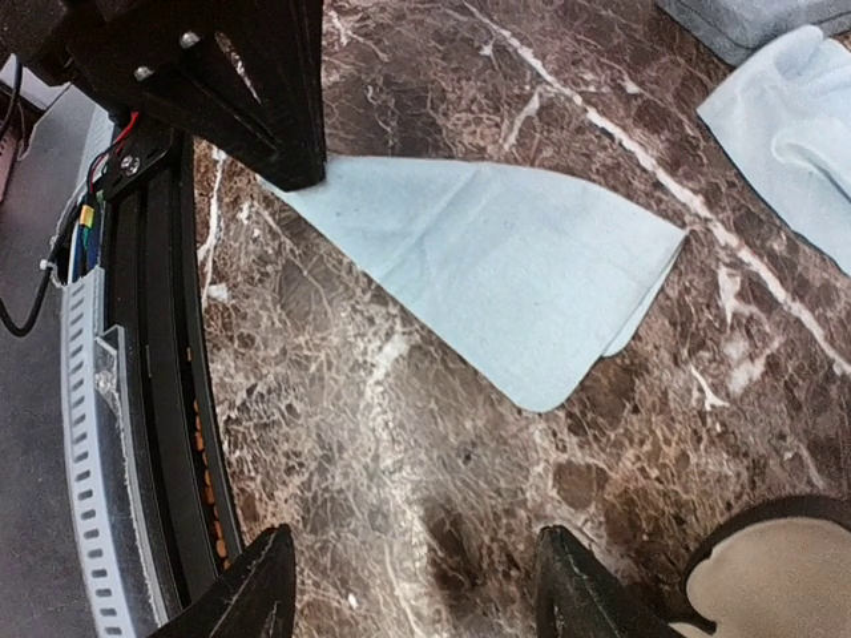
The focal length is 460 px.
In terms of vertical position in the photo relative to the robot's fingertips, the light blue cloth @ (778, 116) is further up.
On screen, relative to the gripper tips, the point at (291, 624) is lower.
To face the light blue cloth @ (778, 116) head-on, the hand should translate 5.5 in right and 4.1 in up.
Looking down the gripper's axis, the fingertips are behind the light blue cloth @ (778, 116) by 3.3 in.
